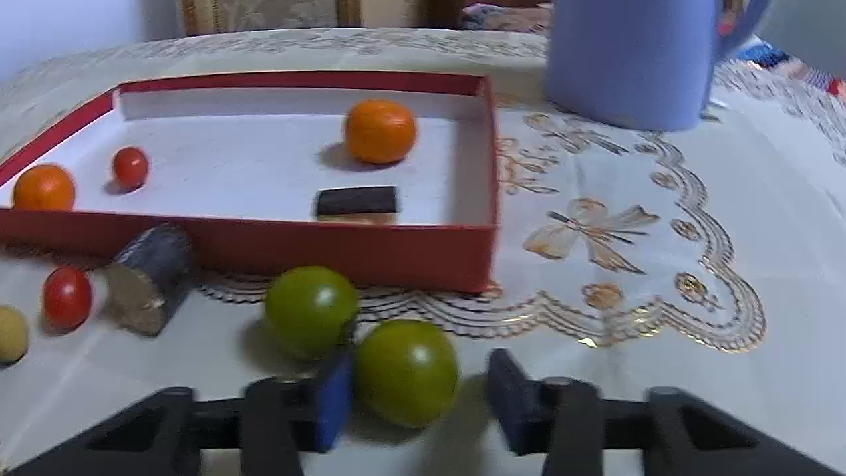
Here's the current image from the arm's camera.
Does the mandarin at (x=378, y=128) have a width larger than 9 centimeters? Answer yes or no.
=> no
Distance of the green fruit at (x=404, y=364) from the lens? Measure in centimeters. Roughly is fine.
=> 14 centimeters.
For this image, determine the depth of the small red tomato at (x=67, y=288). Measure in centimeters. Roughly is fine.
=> 18 centimeters, roughly.
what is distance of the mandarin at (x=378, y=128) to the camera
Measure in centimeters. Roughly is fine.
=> Roughly 28 centimeters.
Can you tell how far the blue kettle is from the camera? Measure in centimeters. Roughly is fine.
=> That's 34 centimeters.
